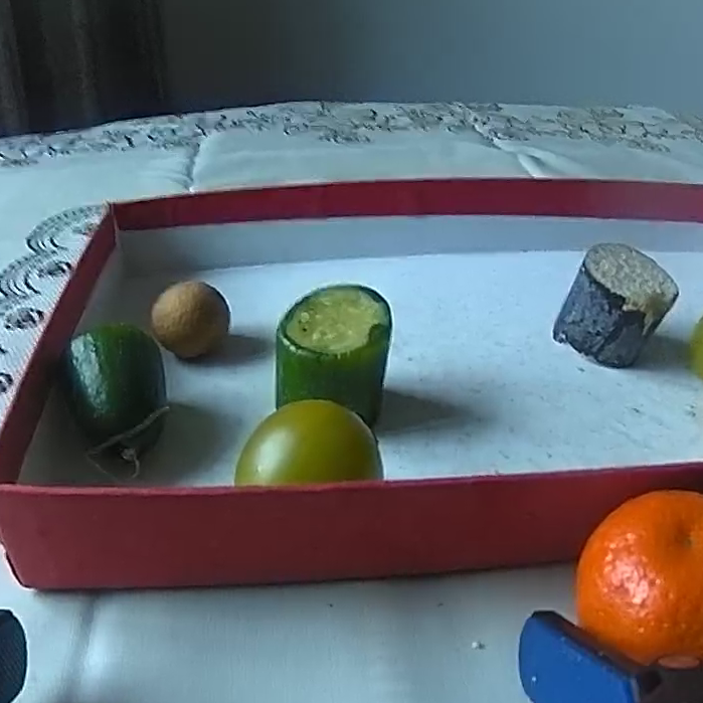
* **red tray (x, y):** x=296, y=531
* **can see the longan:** true
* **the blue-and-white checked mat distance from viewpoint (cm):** not in frame
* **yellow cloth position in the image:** not found
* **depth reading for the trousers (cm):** trousers not visible
